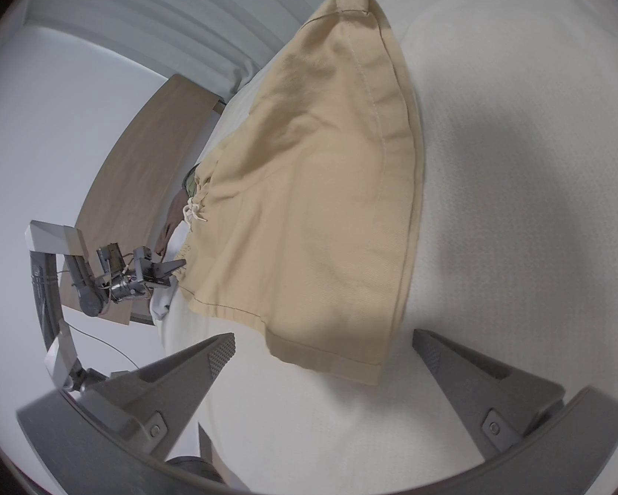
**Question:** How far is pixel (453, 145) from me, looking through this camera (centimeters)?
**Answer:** 7.2

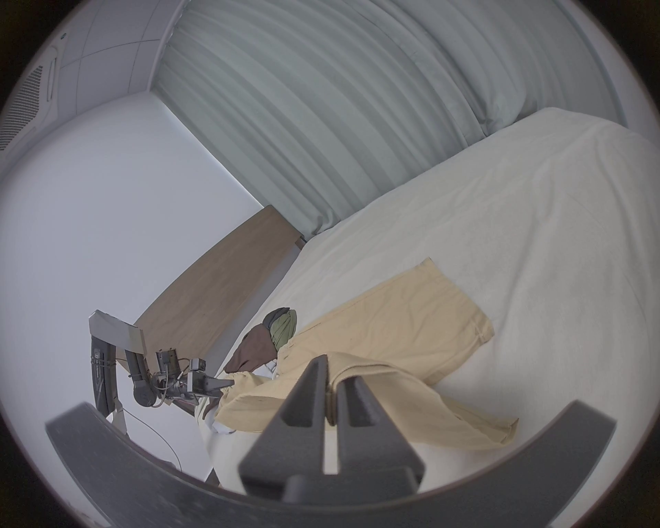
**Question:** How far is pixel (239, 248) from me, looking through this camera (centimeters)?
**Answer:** 115.9

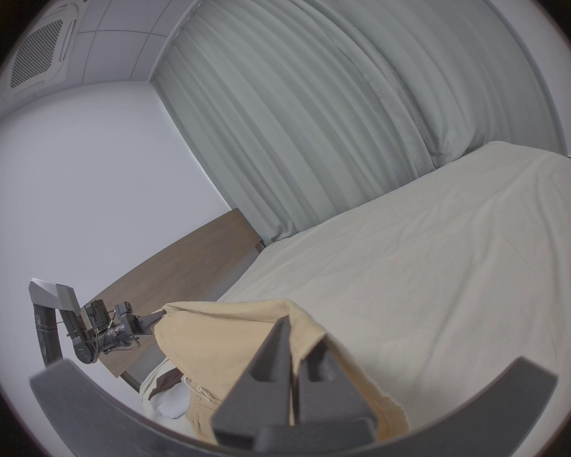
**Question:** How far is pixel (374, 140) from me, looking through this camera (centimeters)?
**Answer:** 86.9

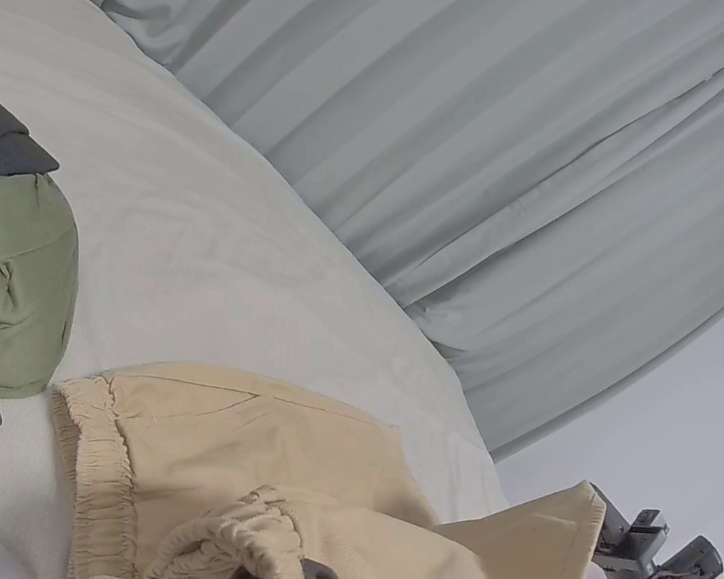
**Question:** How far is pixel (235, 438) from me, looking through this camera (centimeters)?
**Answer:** 22.3

